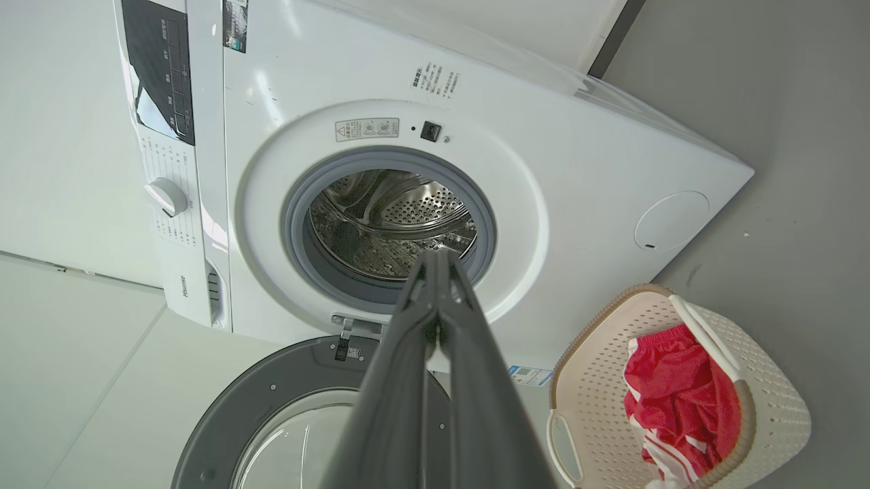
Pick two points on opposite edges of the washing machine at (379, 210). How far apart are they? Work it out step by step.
Physical size ~ 87.9 cm
Endpoints: (154, 243), (738, 159)
Apparent size = sqrt((738 - 154)**2 + (243 - 159)**2) = 590 px
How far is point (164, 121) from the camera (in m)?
0.418
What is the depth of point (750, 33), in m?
0.539
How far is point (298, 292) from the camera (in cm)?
62.3
